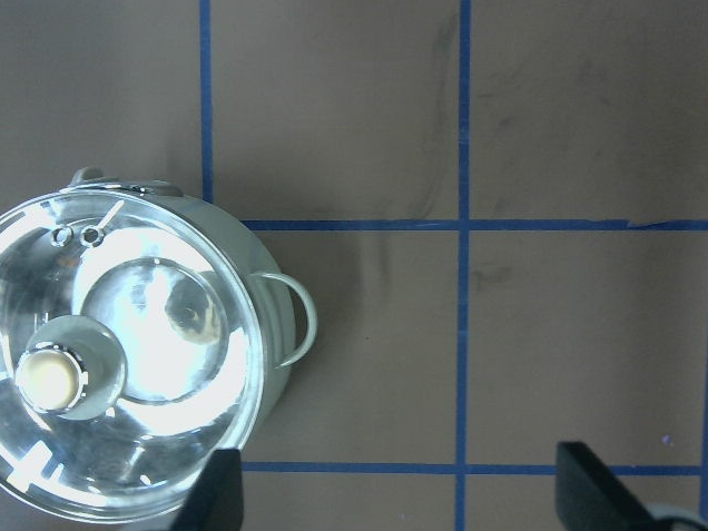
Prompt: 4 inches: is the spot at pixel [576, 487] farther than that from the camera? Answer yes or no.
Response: yes

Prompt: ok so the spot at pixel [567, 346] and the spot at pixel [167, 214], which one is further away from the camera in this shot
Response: spot at pixel [567, 346]

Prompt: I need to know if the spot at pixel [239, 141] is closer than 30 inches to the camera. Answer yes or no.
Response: yes

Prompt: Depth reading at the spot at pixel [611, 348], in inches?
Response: 19

